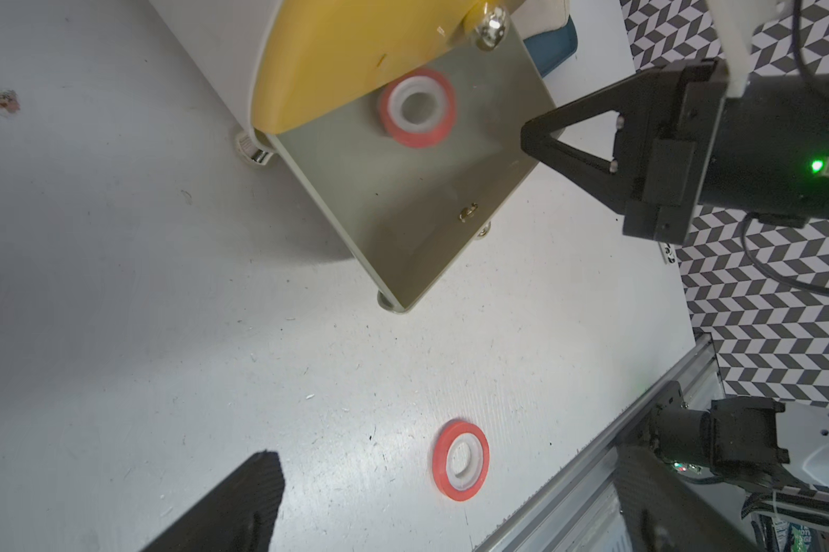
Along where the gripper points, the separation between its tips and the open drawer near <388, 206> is 188 mm.
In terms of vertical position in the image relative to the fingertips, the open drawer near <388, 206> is further up.
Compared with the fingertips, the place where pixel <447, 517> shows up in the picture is lower.
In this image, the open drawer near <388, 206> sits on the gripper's left.
